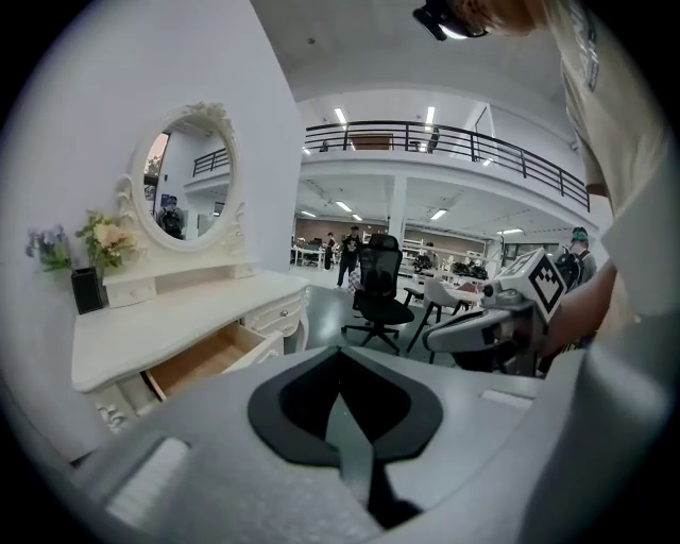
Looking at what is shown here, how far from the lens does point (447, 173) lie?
2.342 metres

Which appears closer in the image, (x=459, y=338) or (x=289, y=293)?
(x=459, y=338)

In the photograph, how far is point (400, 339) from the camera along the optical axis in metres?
1.767

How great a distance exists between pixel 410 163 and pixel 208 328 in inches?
136.14

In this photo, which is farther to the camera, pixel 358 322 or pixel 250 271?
pixel 358 322

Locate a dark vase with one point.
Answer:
(85, 289)

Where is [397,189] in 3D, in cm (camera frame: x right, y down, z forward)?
(106.5, -146.6, 269.0)

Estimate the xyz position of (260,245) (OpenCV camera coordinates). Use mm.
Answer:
(-550, -159, 1039)

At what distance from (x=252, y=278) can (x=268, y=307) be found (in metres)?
0.291

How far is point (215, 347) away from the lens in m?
0.428

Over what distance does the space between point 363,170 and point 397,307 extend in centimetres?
264.3

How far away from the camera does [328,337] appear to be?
1676 millimetres

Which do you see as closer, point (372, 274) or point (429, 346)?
point (429, 346)

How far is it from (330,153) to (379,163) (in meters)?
1.038

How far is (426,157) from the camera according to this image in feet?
7.745

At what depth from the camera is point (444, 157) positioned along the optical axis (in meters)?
2.256

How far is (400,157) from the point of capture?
2512mm

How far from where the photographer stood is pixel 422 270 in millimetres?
2826
